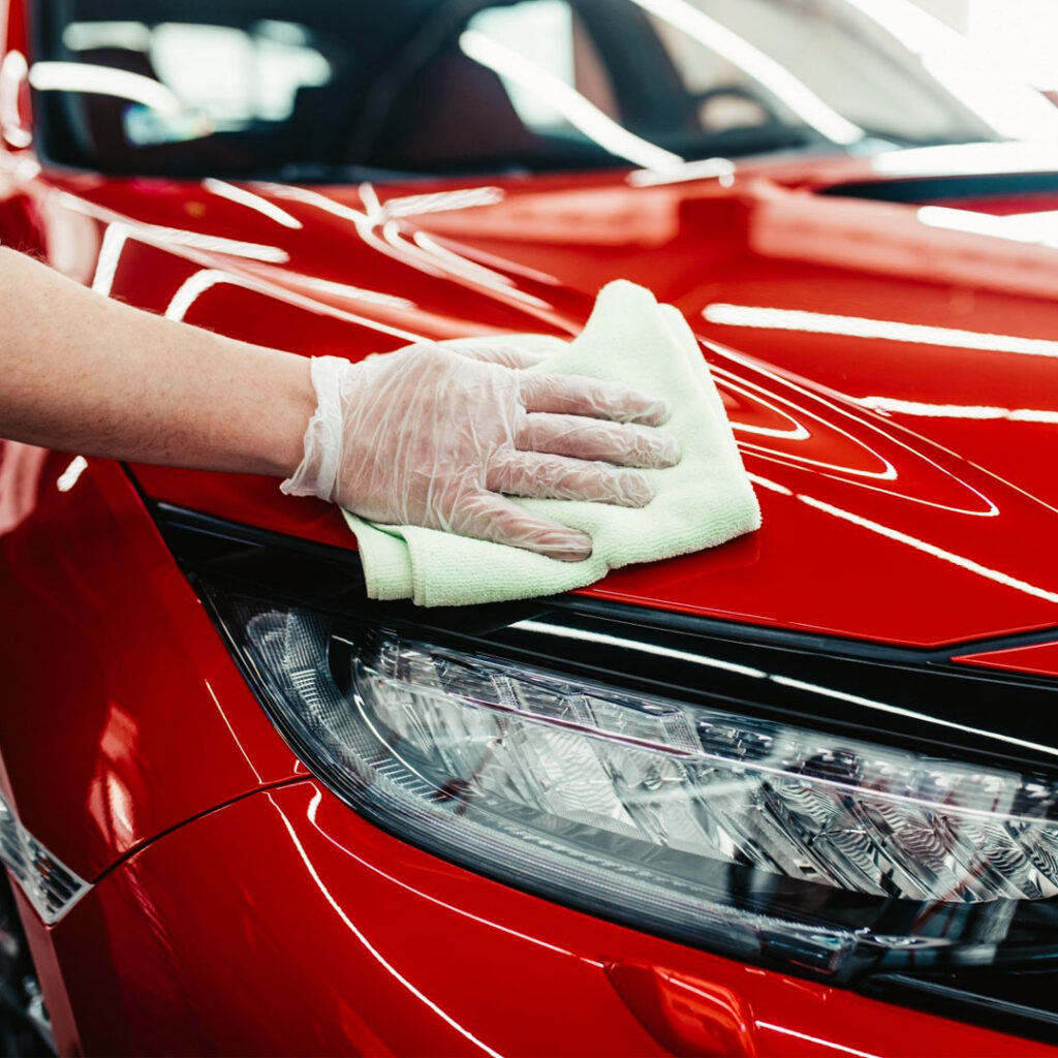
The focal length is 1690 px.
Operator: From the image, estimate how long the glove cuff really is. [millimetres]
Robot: 72
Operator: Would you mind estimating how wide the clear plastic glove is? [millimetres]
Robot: 97
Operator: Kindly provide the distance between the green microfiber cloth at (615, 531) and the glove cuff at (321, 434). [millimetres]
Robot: 165
